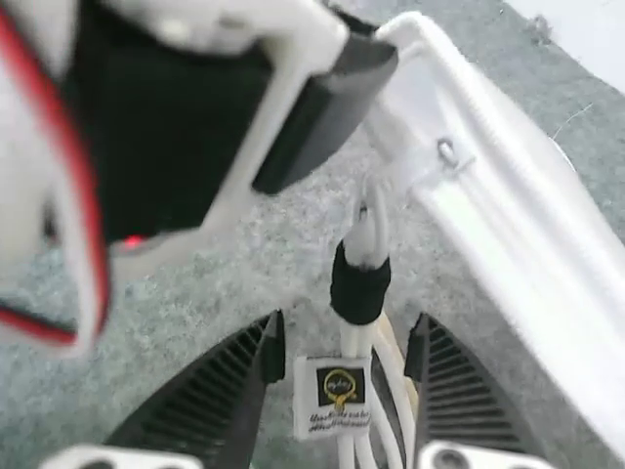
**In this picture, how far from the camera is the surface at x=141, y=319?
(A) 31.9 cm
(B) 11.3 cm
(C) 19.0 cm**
(C) 19.0 cm

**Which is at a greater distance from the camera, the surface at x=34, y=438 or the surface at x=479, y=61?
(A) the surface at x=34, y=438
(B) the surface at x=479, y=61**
(B) the surface at x=479, y=61

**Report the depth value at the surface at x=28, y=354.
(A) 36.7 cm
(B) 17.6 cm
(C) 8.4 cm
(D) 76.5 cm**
(B) 17.6 cm

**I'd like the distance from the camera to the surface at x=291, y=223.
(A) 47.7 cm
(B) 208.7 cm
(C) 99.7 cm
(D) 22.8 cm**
(D) 22.8 cm

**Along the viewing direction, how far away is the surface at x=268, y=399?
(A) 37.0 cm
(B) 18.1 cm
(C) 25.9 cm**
(B) 18.1 cm

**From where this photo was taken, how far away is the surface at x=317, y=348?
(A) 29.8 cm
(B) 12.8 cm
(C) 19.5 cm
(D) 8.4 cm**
(C) 19.5 cm

